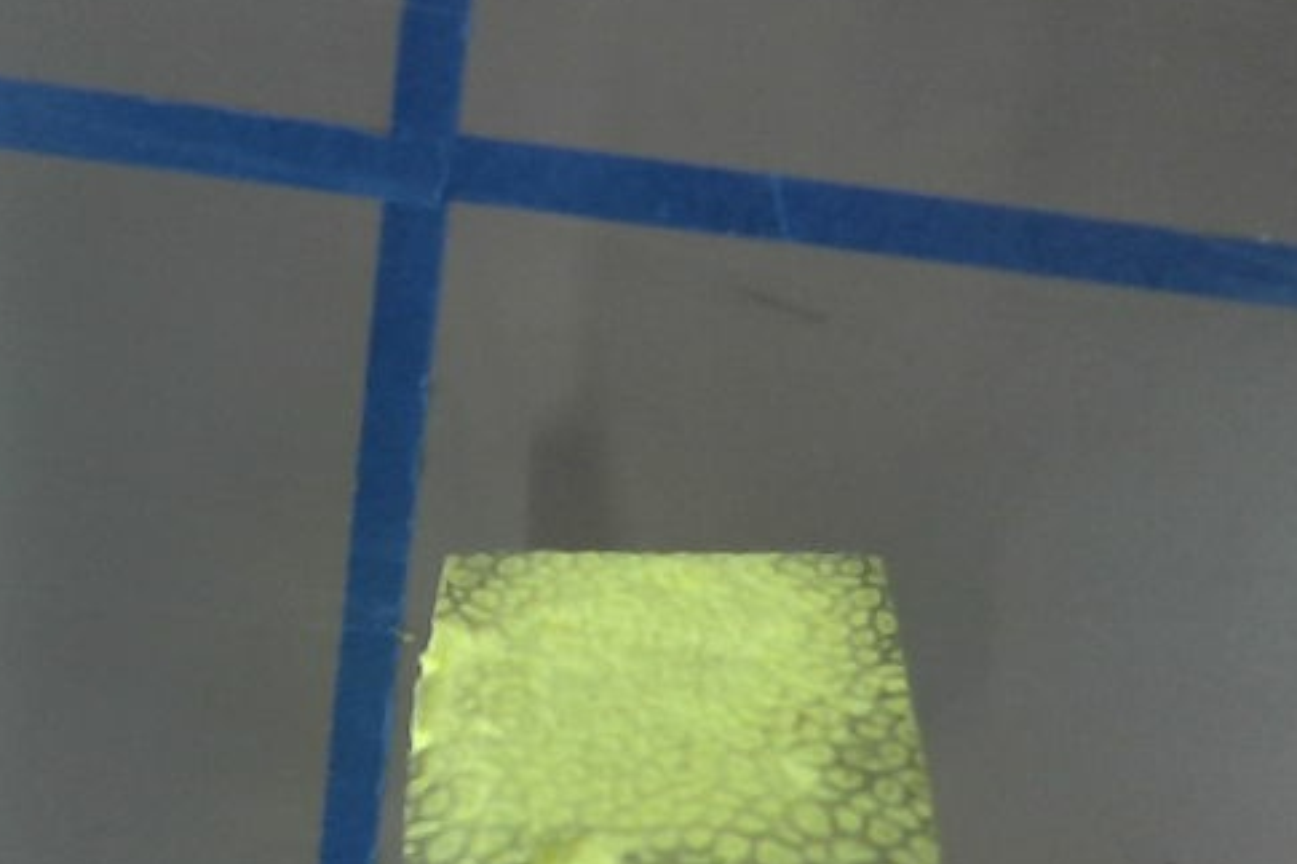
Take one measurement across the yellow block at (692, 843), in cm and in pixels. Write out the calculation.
Actual span ~ 5.7 cm
Opposite edges: (405, 843), (939, 843)
Span in pixels = 939 - 405 = 534 px
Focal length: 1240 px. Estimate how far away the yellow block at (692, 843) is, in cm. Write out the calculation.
Depth = focal length * actual span / span in pixels = 1240 * 5.7 / 534 = 13.2 cm
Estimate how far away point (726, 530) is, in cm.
20.7
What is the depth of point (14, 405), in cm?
19.4
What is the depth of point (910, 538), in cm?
20.9
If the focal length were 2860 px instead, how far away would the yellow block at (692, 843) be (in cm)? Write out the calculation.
Depth = focal length * actual span / span in pixels = 2860 * 5.7 / 534 = 30.5 cm
